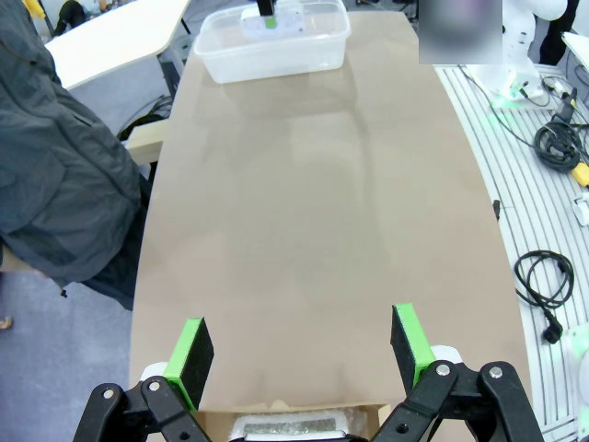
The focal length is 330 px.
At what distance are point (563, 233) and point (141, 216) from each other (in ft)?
3.16

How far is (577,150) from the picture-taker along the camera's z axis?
2.059 ft

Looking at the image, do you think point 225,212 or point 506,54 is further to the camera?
point 506,54

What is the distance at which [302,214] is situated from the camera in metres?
0.53

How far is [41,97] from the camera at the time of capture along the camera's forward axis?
0.42m

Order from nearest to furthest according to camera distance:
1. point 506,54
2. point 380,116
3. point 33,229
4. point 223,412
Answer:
point 223,412, point 33,229, point 380,116, point 506,54

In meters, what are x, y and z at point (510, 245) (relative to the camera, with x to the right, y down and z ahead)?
(0.438, 0.040, 0.594)

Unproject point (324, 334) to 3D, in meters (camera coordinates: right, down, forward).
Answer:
(0.037, 0.148, 0.439)

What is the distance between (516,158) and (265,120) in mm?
601

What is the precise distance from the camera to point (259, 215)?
0.53 metres

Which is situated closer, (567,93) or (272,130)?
(272,130)

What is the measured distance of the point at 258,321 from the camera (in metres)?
0.46

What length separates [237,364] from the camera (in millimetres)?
433

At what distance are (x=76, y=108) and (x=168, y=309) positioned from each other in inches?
17.17

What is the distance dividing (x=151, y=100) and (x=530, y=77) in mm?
2293

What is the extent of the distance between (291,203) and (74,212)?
393 millimetres

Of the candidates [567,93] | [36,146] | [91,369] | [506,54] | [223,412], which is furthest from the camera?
[91,369]

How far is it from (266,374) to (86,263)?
43.0cm

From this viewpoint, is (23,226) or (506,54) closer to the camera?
(23,226)

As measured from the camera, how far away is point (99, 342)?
4.632ft

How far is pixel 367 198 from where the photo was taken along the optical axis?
1.724 feet

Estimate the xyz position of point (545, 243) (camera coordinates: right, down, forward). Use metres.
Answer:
(0.534, 0.038, 0.582)

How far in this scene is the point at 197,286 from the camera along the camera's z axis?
0.49 meters
